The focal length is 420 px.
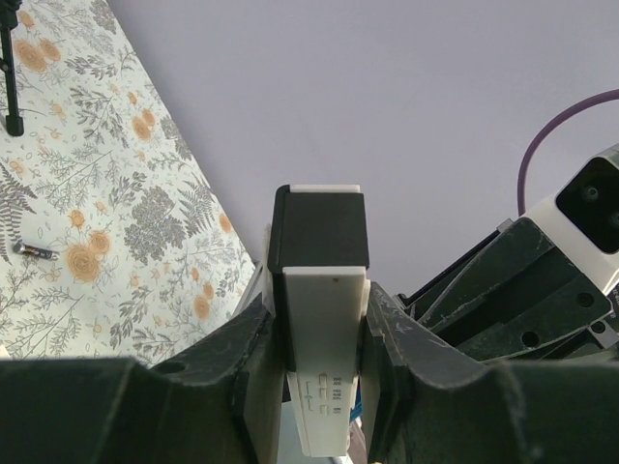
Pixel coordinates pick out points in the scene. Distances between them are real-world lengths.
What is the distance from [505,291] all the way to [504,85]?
63.0cm

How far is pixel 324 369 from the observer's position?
125 millimetres

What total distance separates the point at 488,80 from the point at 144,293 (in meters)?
0.65

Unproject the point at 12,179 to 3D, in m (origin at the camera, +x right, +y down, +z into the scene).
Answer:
(-0.309, -0.055, 0.447)

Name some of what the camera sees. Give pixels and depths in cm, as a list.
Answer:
- remote control (326, 338): 11.3 cm
- small slim cylinder (36, 251): 43.9 cm

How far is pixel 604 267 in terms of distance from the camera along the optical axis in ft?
0.66

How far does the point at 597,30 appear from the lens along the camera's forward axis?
2.108 ft

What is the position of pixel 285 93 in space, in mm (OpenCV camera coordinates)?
(-42, -254, 767)

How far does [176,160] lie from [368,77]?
14.62 inches

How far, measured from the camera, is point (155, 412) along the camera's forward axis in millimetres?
37

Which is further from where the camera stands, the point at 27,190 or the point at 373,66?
the point at 373,66

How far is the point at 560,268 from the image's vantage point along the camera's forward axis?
0.19 meters

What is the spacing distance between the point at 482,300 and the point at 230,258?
26.22 inches

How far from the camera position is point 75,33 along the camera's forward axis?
618 millimetres

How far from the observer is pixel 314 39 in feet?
2.36

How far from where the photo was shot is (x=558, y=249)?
197mm

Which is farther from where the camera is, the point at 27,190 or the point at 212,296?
the point at 212,296

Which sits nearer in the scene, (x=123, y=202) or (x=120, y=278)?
(x=120, y=278)
